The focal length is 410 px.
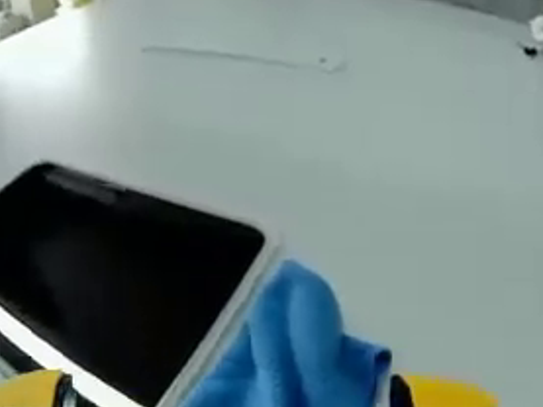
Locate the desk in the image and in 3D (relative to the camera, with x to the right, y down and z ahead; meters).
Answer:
[502, 184], at (0.200, -0.015, 0.316)

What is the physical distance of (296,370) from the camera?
0.166 meters

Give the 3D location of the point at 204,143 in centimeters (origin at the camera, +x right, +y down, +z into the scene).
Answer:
(-5.8, -5.2, 35.6)

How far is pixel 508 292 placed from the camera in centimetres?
22.9

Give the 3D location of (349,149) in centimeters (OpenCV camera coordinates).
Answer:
(6.8, -4.6, 35.1)

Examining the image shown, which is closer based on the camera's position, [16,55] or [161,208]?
[161,208]

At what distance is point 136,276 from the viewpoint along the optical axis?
232mm

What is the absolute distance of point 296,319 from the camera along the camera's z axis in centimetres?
18.5

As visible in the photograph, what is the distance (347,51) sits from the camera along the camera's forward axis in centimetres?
55.2

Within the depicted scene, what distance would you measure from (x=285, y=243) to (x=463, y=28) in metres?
0.703

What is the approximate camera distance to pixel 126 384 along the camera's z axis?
178 millimetres

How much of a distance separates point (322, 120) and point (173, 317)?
0.820 ft

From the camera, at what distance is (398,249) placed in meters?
0.260

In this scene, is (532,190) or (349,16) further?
(349,16)

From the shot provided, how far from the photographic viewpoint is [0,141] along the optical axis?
14.51 inches

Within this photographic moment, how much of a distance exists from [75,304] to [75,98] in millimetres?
318

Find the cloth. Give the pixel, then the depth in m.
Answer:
[295, 386], 0.160 m

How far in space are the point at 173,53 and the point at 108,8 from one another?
1.544ft

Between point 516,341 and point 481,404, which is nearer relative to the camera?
point 481,404
